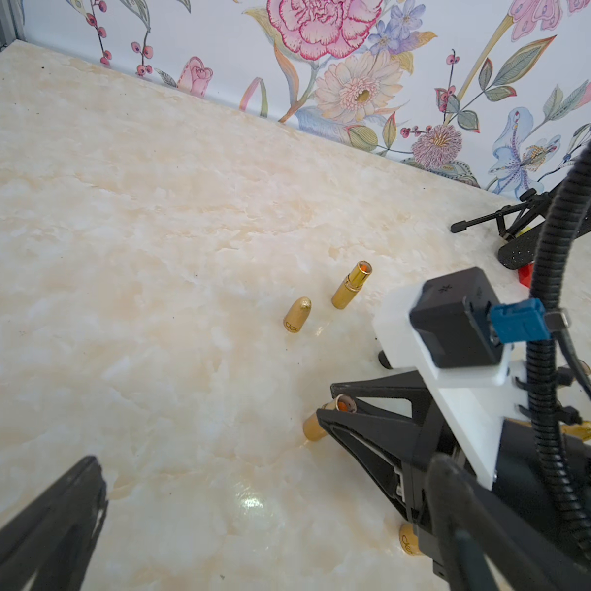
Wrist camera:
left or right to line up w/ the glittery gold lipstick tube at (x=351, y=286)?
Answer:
Right
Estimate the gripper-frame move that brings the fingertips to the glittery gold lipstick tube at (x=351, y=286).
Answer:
8.6 centimetres to the right; 6.3 centimetres down; 23.9 centimetres forward
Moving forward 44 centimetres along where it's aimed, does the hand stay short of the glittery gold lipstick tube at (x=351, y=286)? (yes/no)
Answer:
No
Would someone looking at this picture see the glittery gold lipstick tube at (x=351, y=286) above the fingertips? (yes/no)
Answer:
Yes
